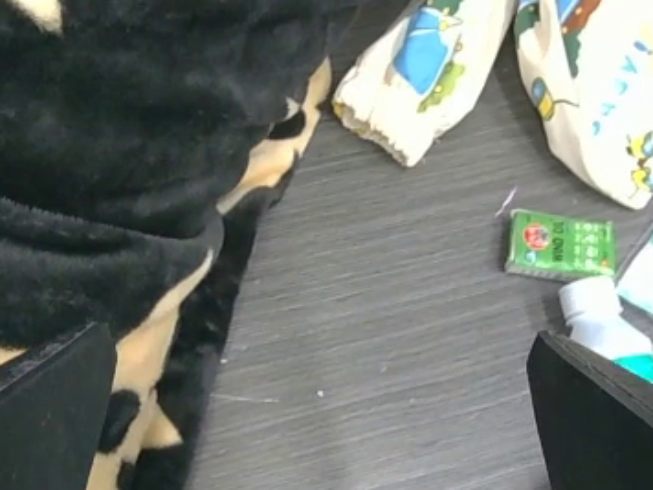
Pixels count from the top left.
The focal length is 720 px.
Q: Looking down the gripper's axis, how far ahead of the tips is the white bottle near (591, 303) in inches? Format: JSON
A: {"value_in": 5.4}
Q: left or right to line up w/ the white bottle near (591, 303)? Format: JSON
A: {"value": "right"}
